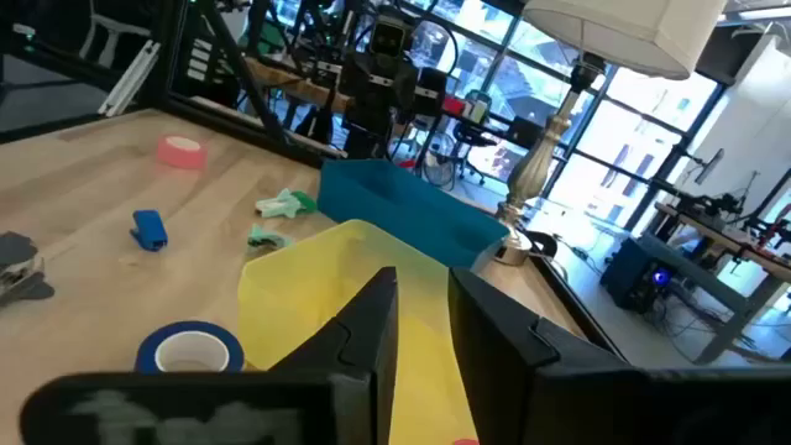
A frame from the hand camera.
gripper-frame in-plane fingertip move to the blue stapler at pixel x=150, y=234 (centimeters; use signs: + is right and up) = [-22.6, -8.0]
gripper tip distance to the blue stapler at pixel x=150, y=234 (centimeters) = 33.3
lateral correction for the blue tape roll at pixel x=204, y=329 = left
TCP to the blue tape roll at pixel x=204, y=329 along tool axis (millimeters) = 132
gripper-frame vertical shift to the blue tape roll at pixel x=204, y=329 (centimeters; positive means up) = -10.9
